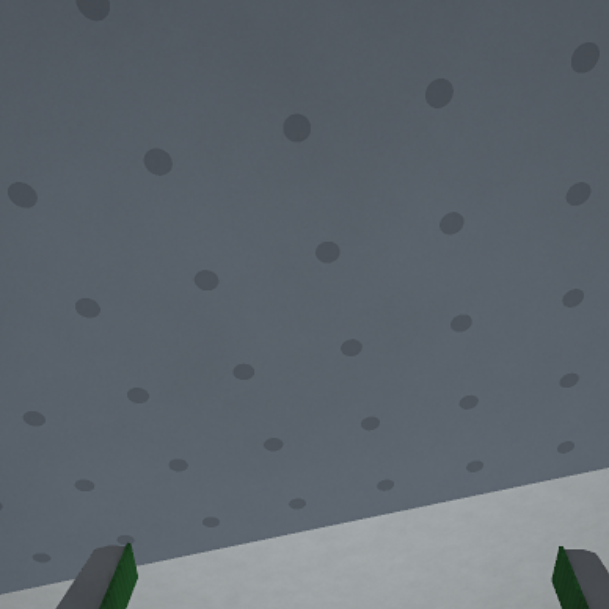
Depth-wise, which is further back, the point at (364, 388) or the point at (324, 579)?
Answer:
the point at (324, 579)
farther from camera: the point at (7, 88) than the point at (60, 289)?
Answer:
nope
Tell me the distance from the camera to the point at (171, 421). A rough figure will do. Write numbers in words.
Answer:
thirty centimetres
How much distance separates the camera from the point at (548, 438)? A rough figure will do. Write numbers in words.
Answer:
thirty-two centimetres
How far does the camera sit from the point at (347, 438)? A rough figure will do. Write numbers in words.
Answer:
thirty-one centimetres
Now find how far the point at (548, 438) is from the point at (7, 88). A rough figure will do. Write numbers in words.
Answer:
thirty centimetres
